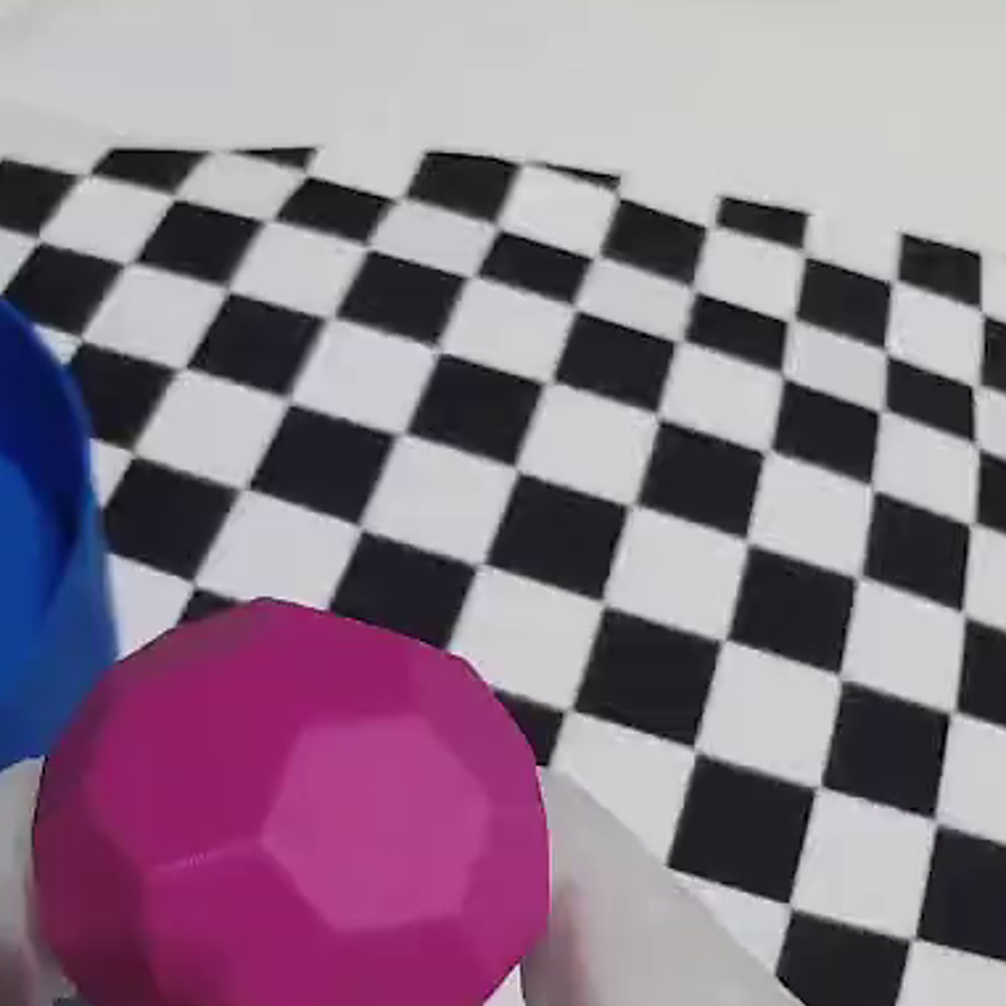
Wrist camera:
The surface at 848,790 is 0.0 inches above the work surface.
